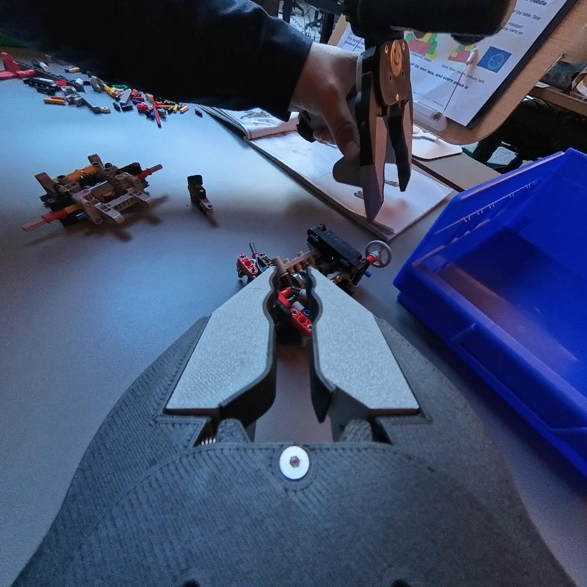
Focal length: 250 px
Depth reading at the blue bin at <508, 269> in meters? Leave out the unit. 0.294
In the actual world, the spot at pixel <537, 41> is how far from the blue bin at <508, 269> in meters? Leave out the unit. 0.306
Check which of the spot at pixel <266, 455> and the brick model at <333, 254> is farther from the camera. brick model at <333, 254>
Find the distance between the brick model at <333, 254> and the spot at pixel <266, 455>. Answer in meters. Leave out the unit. 0.162
